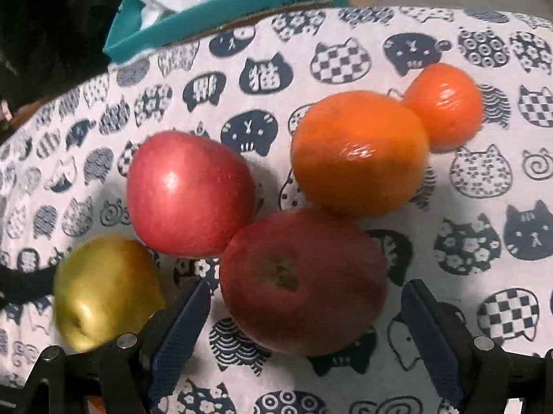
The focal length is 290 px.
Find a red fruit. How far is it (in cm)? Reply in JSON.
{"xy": [302, 277], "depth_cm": 10.3}
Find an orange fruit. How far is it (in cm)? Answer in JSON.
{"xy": [358, 147], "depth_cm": 11.6}
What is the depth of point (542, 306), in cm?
11.6
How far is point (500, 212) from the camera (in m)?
0.143
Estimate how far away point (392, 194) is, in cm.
12.0
